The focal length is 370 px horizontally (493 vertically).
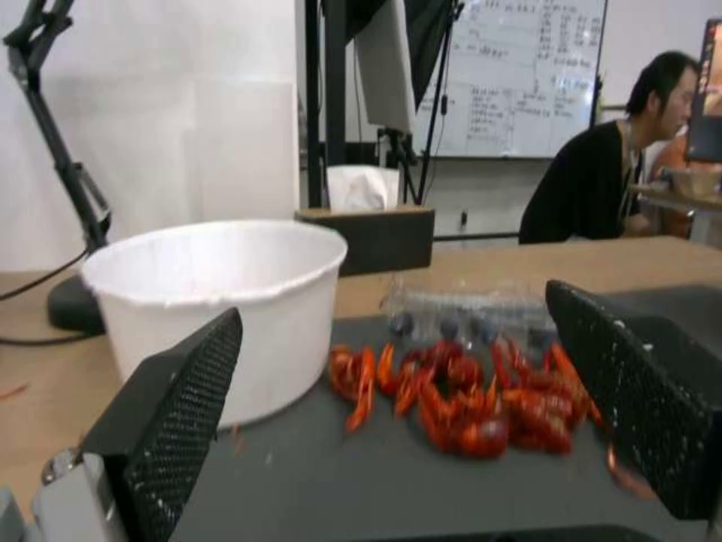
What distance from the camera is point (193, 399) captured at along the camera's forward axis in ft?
0.288

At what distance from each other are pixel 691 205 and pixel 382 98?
1190 millimetres

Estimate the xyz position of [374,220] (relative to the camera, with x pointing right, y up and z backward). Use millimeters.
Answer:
(24, 65, -592)

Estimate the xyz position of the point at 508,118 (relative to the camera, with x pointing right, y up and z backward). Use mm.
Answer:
(1061, 825, -2593)

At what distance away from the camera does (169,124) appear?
0.593m

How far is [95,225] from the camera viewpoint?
466mm

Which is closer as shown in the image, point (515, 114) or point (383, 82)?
point (383, 82)

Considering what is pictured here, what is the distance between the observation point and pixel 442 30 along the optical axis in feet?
4.125

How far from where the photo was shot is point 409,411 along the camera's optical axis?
31.2 cm

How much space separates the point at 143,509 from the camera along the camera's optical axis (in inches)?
2.69

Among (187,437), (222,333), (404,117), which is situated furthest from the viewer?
(404,117)

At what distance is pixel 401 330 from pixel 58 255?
593 mm

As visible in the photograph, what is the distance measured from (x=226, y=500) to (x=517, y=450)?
0.209 metres

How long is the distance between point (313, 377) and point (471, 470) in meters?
0.144

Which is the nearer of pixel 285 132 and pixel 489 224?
pixel 285 132

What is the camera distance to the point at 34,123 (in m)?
0.556

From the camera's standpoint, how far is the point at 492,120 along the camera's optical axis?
2.574m

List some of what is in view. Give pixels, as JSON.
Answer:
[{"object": "clear plastic tray", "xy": [466, 313]}, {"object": "white bowl", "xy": [226, 302]}]
